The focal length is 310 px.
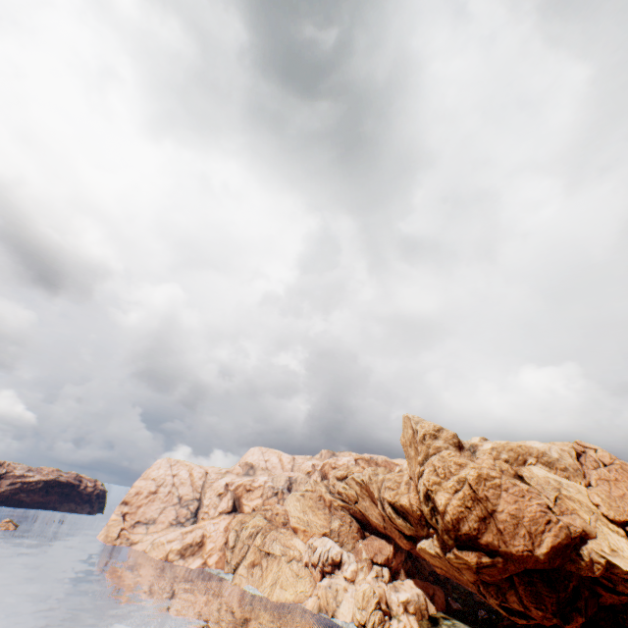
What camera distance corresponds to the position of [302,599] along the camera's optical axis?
7912 cm

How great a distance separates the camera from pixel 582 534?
51625 millimetres

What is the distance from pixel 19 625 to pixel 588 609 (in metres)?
88.8

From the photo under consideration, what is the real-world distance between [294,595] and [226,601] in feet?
60.9

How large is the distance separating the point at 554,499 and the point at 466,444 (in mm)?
19195

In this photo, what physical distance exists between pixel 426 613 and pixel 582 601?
34257 millimetres

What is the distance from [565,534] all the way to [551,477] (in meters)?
14.2

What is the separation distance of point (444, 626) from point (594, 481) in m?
49.5

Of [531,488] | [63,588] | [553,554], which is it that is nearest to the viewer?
[553,554]

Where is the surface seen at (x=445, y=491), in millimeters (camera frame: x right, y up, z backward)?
(24142, -32398, -57438)

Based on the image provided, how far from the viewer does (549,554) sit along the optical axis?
4934cm

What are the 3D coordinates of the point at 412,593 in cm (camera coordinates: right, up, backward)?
(2320, -6568, -7388)

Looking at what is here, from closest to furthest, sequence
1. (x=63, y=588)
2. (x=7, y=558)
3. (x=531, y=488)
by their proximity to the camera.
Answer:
1. (x=531, y=488)
2. (x=63, y=588)
3. (x=7, y=558)

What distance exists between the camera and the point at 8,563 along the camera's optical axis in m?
68.0

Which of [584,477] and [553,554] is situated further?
[584,477]

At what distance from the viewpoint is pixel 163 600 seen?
64.6m

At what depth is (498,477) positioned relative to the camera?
56594mm

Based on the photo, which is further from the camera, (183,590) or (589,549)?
(183,590)

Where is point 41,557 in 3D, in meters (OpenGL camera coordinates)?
(-65.53, -58.68, -75.56)

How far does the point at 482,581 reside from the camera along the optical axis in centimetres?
5897

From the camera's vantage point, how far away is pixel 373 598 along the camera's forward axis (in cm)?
6825

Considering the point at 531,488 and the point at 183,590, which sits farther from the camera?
the point at 183,590

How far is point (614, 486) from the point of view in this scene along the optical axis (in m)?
57.2
